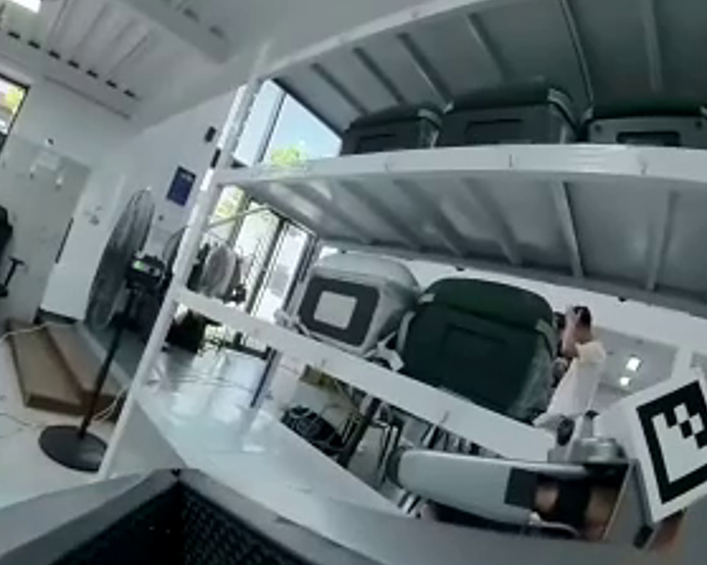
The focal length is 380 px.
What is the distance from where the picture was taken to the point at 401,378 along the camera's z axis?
68.4 centimetres

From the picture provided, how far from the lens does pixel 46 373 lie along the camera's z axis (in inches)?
77.75

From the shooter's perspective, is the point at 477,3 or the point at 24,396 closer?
the point at 477,3

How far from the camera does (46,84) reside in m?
2.790

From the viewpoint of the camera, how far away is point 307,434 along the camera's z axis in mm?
2403

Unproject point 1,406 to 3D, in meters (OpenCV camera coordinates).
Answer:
(-1.845, 0.744, 1.434)

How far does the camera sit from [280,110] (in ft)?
17.329

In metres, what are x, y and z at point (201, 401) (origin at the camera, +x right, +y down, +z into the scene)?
(-0.540, 0.460, 1.336)

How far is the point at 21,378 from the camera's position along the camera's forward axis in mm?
1764

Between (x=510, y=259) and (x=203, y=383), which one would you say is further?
(x=203, y=383)

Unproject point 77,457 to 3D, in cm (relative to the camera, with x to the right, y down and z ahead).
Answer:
(-127.5, 91.8, 145.4)

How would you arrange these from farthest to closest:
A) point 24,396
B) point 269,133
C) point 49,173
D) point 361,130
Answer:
point 269,133 > point 49,173 > point 24,396 > point 361,130

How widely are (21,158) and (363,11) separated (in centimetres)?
312.5

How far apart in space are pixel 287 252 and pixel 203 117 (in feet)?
7.299

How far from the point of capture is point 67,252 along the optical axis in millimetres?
3067

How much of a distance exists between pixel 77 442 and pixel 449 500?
6.963 ft

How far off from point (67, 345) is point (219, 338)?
2.544 m

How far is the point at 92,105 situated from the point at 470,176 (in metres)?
4.199

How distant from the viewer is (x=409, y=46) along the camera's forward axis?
1055mm

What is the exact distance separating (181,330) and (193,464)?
3.823m

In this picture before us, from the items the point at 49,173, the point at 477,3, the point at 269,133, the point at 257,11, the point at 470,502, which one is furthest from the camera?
the point at 269,133

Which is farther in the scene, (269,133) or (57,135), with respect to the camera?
(269,133)

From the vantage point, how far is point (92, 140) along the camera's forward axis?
10.830 feet
